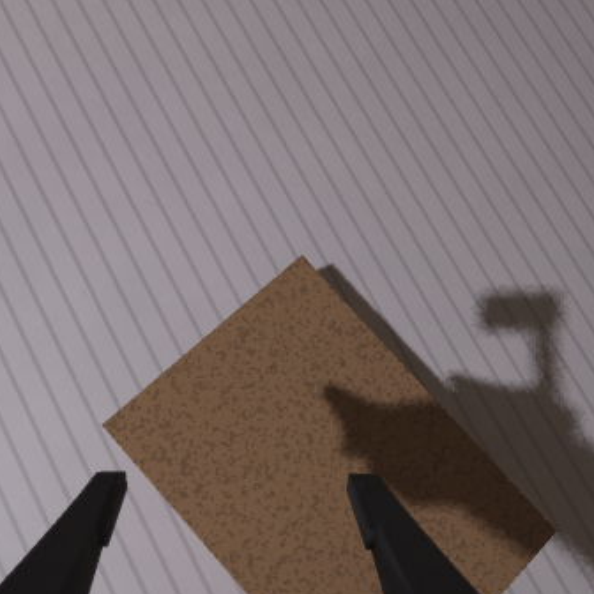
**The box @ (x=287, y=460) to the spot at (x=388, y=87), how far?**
roughly 35.9 cm

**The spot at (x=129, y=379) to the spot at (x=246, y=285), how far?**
roughly 12.2 cm

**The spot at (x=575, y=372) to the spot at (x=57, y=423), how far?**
roughly 43.4 cm

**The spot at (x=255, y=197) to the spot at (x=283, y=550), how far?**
roughly 28.2 cm

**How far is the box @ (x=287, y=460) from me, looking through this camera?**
roughly 28.5 cm

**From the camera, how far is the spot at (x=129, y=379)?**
roughly 33.6 cm

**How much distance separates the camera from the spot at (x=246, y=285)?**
roughly 38.2 cm

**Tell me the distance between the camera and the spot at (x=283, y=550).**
roughly 26.7 cm

